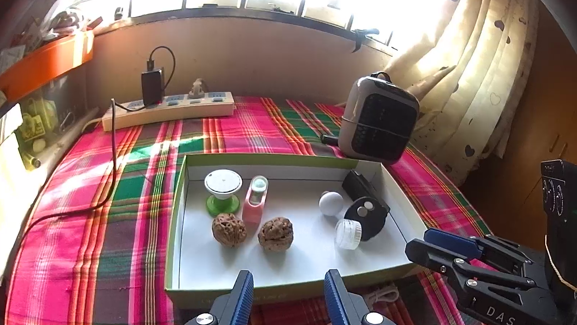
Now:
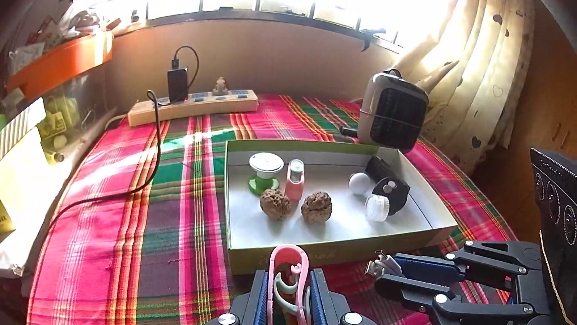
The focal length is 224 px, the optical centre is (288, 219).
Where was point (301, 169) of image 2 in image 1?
[263, 188]
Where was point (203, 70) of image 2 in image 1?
[182, 71]
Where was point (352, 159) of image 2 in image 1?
[327, 174]
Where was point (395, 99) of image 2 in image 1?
[381, 106]
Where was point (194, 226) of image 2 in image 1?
[146, 251]
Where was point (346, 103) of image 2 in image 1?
[332, 107]
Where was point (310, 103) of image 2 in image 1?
[293, 106]
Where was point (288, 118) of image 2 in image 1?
[265, 124]
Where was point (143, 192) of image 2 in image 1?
[103, 209]
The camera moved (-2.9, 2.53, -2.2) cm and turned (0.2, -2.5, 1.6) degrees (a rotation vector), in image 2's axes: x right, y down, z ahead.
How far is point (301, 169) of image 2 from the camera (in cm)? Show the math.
Same point in image 1: (263, 188)
Lens distortion: small
Corrected for the turn = (263, 188) rotated by (-0.2, 2.5, -1.6) degrees = (272, 189)
Disparity in x = 272 - 301 = -29 px
Pixels from centre = 272 - 288 = -16 px
Depth = (focal length * move right - pixels from centre * move ahead) / disparity = (224 * (-2.9) - (-16) * (-2.2)) / (-29) = (-649.6 - 35.2) / (-29) = -684.8 / (-29) = 23.6 cm
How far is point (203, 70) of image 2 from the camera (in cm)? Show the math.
Same point in image 1: (182, 71)
Lens distortion: too large to triangulate
Estimated depth: about 43.0 cm
